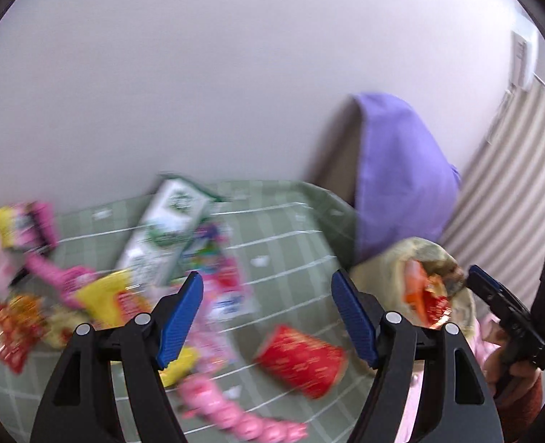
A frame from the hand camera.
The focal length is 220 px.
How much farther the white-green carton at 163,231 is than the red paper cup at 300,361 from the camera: 2.9 centimeters.
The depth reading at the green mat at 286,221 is 33.1 centimeters.
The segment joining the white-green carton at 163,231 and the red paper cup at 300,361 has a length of 20.2 centimeters.
